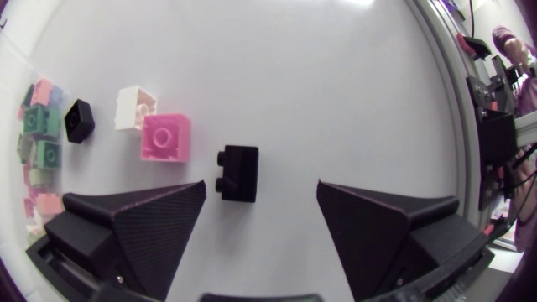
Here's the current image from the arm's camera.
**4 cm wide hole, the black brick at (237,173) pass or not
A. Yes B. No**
A. Yes

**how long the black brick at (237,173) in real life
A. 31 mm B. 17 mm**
A. 31 mm

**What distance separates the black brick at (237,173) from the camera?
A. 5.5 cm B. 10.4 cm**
B. 10.4 cm

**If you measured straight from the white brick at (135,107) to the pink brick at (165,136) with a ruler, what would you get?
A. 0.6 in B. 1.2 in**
B. 1.2 in

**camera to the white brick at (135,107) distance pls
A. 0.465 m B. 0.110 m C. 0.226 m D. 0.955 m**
B. 0.110 m

